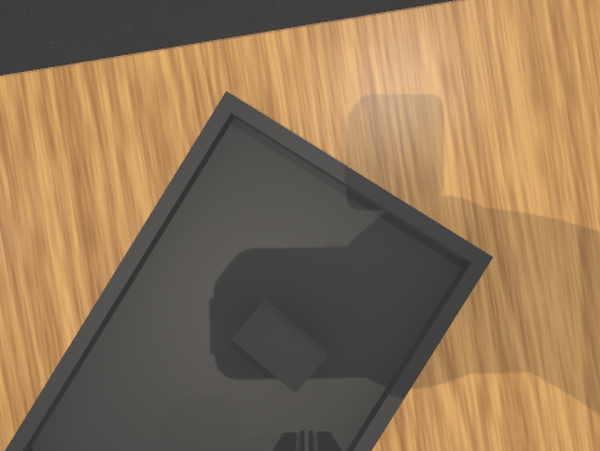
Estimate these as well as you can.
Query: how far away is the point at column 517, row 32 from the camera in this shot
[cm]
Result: It's 20.9 cm away.
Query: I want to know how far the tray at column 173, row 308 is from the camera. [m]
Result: Looks like 0.201 m.
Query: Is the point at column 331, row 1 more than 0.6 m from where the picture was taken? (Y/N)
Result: Y
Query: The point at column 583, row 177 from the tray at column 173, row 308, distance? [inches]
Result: Estimated: 8.3 in.
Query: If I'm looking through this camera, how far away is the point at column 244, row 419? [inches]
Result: Estimated at 7.8 in.
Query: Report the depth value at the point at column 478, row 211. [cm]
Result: Estimated at 20.4 cm.
